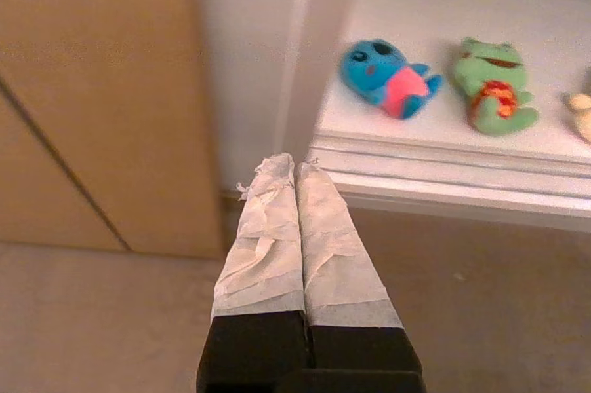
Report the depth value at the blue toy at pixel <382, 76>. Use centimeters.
74.6cm
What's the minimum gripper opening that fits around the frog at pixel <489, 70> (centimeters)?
11.4cm
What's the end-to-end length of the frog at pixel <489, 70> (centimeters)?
17.9cm
